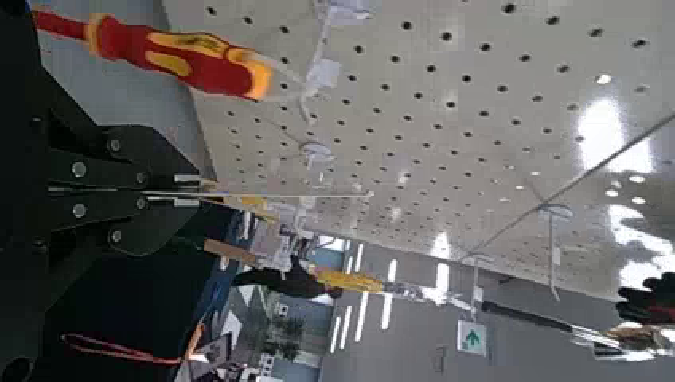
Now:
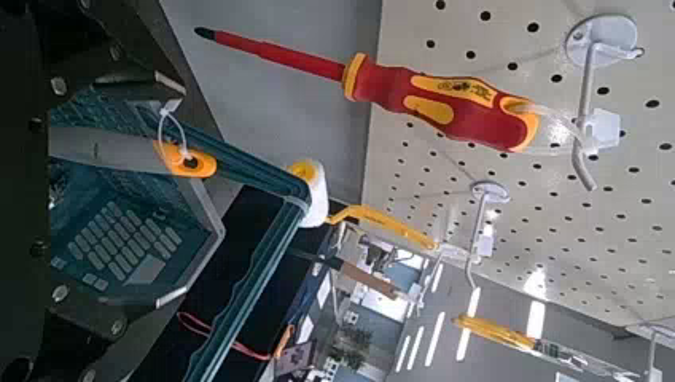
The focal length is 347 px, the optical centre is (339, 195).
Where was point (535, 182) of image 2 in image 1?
[346, 138]
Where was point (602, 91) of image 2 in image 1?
[358, 49]
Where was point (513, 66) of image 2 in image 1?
[285, 29]
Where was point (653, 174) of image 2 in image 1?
[420, 120]
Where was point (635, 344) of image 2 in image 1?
[516, 284]
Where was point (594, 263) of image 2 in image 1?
[417, 207]
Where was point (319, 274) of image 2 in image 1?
[228, 267]
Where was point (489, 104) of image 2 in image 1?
[218, 55]
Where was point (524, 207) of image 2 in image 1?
[348, 163]
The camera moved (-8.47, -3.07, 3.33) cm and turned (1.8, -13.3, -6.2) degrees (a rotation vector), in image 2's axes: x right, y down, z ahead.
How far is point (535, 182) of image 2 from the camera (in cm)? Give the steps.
Match in image 1: (346, 138)
Lens distortion: small
Without the rotation = (346, 138) rotated by (-1.8, 13.3, 6.2) degrees = (434, 153)
Shift in x = 434 - 535 = -101 px
Pixels from centre = 434 - 339 = 95 px
Depth = (focal length · move right - pixels from centre · move ahead) / shift = (347 · (-8.47) - 95 · 3.33) / (-101) = (-2939.09 - 316.35) / (-101) = -3255.44 / (-101) = 32.2 cm
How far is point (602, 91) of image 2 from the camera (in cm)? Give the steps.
Match in image 1: (358, 49)
Lens distortion: small
Without the rotation = (358, 49) rotated by (-1.8, 13.3, 6.2) degrees = (456, 63)
Shift in x = 456 - 602 = -146 px
Pixels from centre = 456 - 339 = 117 px
Depth = (focal length · move right - pixels from centre · move ahead) / shift = (347 · (-8.47) - 117 · 3.33) / (-146) = (-2939.09 - 389.61) / (-146) = -3328.7 / (-146) = 22.8 cm
